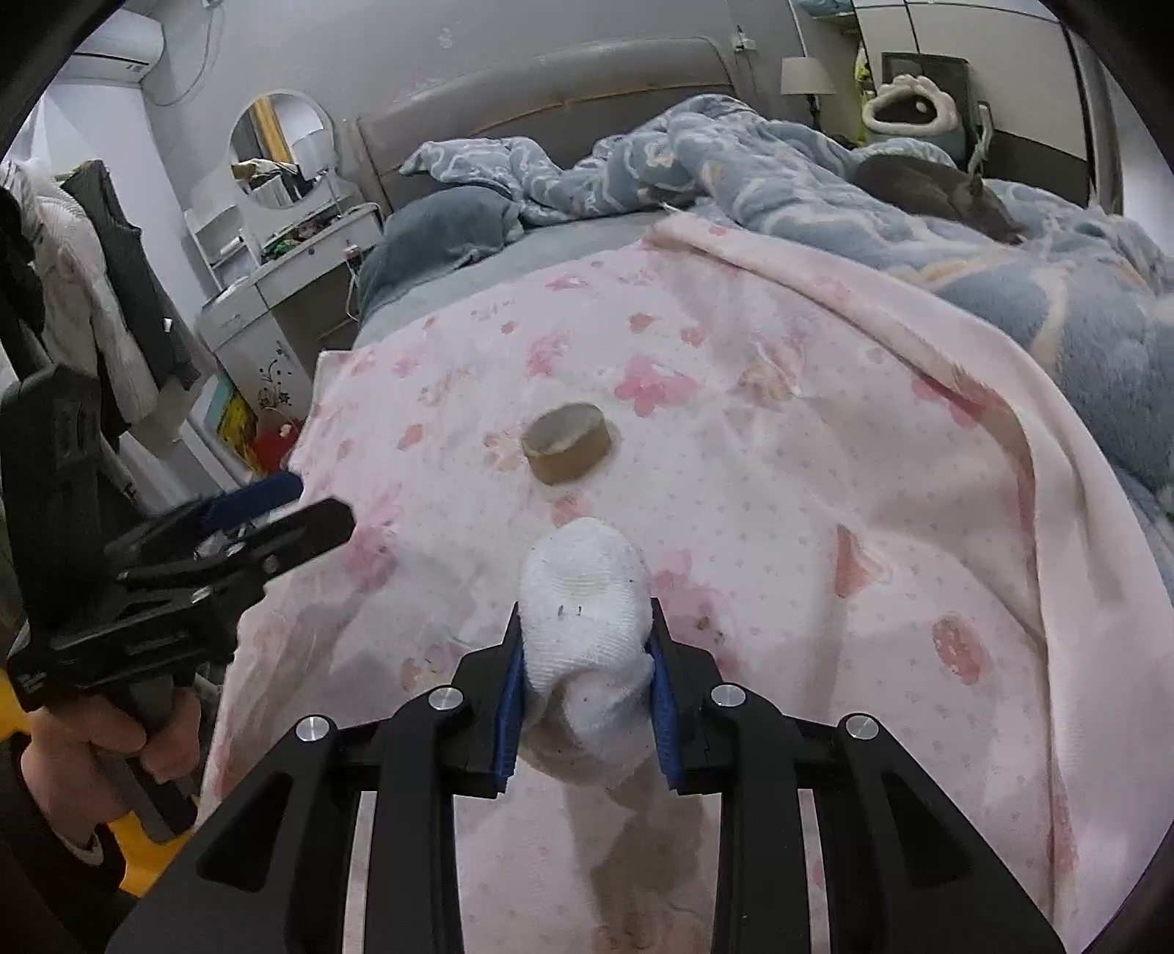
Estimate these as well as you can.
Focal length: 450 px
What's the z-distance of the pink blanket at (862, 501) from the camera in millimeters? 171 mm
would the white sock be more than 65 mm across
Return a boolean. False
